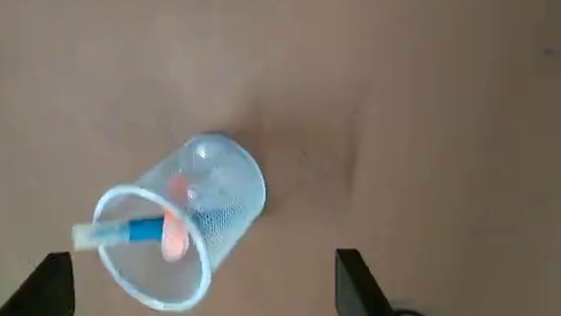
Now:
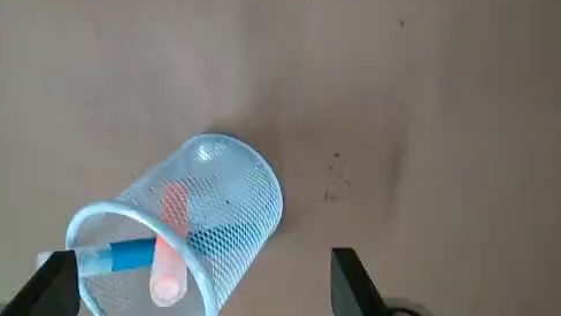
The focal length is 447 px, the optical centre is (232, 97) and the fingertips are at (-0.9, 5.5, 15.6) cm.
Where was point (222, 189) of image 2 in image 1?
[217, 181]
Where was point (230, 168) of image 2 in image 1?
[223, 164]
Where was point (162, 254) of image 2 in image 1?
[170, 225]
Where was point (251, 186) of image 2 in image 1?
[240, 179]
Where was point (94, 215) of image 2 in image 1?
[116, 196]
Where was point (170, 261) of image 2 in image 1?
[176, 230]
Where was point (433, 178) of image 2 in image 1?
[381, 168]
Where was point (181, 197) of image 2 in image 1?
[184, 184]
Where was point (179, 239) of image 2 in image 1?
[183, 213]
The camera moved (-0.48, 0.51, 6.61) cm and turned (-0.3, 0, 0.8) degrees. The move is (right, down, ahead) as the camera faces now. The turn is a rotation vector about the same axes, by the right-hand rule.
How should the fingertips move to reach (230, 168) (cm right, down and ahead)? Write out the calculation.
Same point in image 1: (223, 164)
Lens distortion: small
With the camera's turn undone = (223, 164) rotated by (0.3, 0, -0.8) degrees = (224, 162)
Shift in x = 224 − 230 = -6 px, too small to triangulate
Depth by eye ≈ 25.4 cm
Right of the camera = (x − centre x) × depth ÷ focal length = (230 − 232) × 25.4 ÷ 447 = -0.1 cm
Down from the camera = (y − centre y) × depth ÷ focal length = (168 − 97) × 25.4 ÷ 447 = 4.0 cm
From the fingertips = (right, down, depth) − fingertips = (-0.1, 4.0, 25.4) − (-0.9, 5.5, 15.6) = (0.8, -1.5, 9.8) cm
Is that point where the fingertips would close? no
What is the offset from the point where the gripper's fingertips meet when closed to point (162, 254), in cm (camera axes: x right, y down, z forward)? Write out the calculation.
Same point in image 1: (170, 225)
Lens distortion: small
With the camera's turn undone = (170, 225) rotated by (0.3, 0, -0.8) degrees = (172, 223)
Shift in y = 223 − 254 = -31 px
Pixels from centre = 223 − 97 = 126 px
Depth = (focal length × move down − pixels from centre × move ahead) ÷ shift = (447 × 0.51 − 126 × 6.61) ÷ (-31) = (227.97 − 832.86) ÷ (-31) = -604.89 ÷ (-31) = 19.5 cm
Right of the camera = (x − centre x) × depth ÷ focal length = (162 − 232) × 19.5 ÷ 447 = -3.1 cm
Down from the camera = (y − centre y) × depth ÷ focal length = (254 − 97) × 19.5 ÷ 447 = 6.8 cm
From the fingertips = (right, down, depth) − fingertips = (-3.1, 6.8, 19.5) − (-0.9, 5.5, 15.6) = (-2.2, 1.3, 3.9) cm
Is that point where the fingertips would close? no
